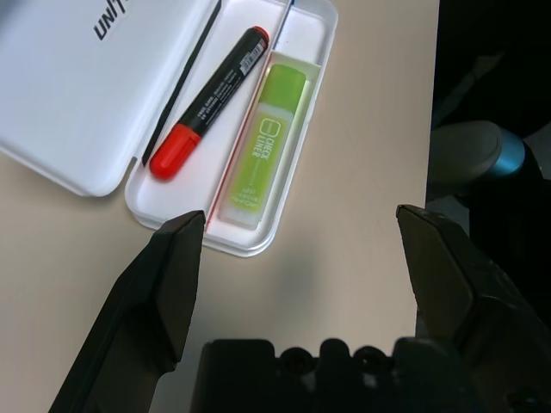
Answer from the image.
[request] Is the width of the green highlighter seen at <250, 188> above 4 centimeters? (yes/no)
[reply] No
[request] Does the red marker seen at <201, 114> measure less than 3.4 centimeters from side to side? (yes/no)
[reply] Yes
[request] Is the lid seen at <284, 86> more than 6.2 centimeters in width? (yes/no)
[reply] No
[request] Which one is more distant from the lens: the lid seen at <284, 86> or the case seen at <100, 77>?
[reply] lid
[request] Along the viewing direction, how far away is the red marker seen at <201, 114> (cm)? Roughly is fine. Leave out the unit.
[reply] 21
